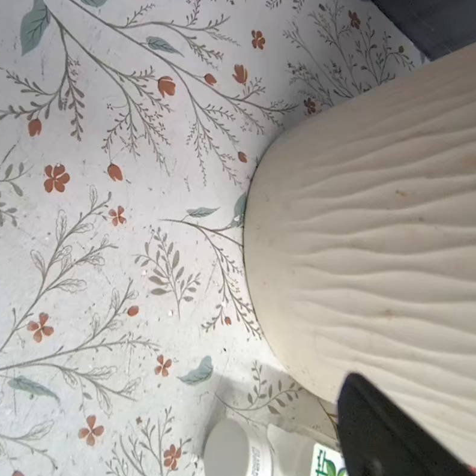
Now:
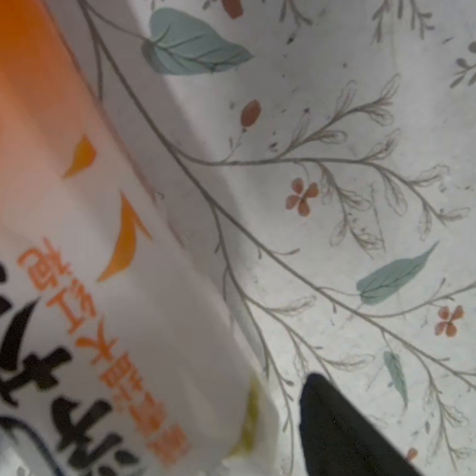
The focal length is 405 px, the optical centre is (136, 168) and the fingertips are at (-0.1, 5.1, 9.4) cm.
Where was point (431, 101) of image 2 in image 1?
out of view
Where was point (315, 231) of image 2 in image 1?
out of view
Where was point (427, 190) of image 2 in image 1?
out of view
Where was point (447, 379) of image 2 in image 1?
[74, 357]
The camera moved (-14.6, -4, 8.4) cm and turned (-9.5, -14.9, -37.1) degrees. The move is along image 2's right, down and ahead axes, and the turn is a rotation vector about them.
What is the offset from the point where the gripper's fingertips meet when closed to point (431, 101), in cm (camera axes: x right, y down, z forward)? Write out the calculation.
In image 1: out of view, so can't triangulate
Depth ≈ 13.8 cm
Right of the camera = (x - centre x) × depth / focal length = (431 - 136) × 13.8 / 405 = 10.1 cm
Down from the camera = (y - centre y) × depth / focal length = (101 - 168) × 13.8 / 405 = -2.3 cm
Offset = (right, down, depth) - fingertips = (10.1, -2.3, 13.8) - (-0.1, 5.1, 9.4) = (10.2, -7.4, 4.4) cm
If I closed now, would that point be between the fingertips? no
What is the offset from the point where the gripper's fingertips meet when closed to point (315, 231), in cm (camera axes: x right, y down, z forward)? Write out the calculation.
In image 1: out of view, so can't triangulate
Depth ≈ 13.9 cm
Right of the camera ≈ 6.1 cm
Down from the camera ≈ 2.0 cm
Offset = (right, down, depth) - fingertips = (6.1, 2.0, 13.9) - (-0.1, 5.1, 9.4) = (6.2, -3.1, 4.5) cm
If I closed now, would that point be between the fingertips? no
